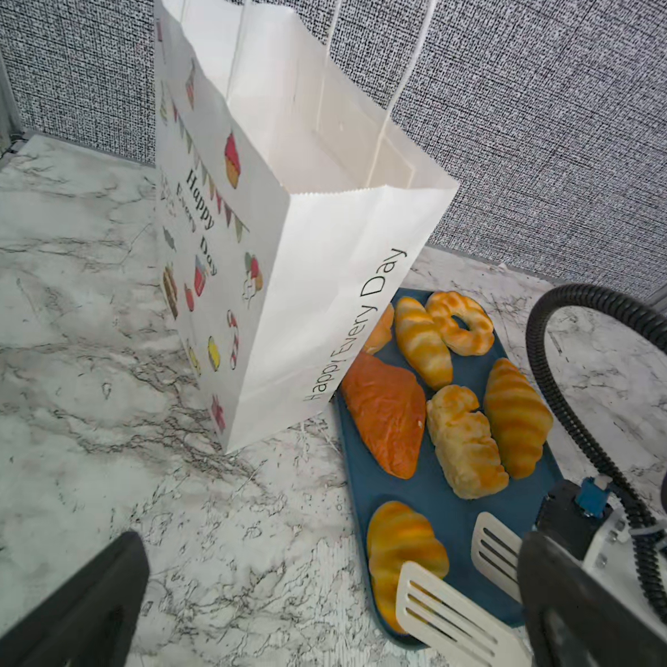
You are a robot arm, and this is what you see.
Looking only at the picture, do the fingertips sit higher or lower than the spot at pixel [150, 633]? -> In the picture, the fingertips appear higher than the spot at pixel [150, 633].
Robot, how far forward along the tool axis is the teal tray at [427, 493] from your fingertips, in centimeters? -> Around 22.2 cm to go.
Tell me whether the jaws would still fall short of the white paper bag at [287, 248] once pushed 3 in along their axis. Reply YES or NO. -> YES
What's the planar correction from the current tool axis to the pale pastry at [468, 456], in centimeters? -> The sideways and vertical offset from the gripper's axis to the pale pastry at [468, 456] is 14.6 cm right and 18.8 cm down.
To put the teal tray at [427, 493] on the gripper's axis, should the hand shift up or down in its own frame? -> For pointing at the teal tray at [427, 493], the required vertical shift in the gripper's own frame is down.
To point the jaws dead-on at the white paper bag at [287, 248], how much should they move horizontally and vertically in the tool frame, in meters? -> To line the gripper up with the white paper bag at [287, 248] in its own frame, it should move 0.017 m left and 0.041 m up.
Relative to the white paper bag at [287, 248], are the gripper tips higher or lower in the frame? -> In the frame, the gripper tips appear lower than the white paper bag at [287, 248].
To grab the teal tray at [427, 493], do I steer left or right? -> Right, as far as I can tell.
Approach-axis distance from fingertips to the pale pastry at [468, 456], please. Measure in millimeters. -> The pale pastry at [468, 456]: 231 mm.
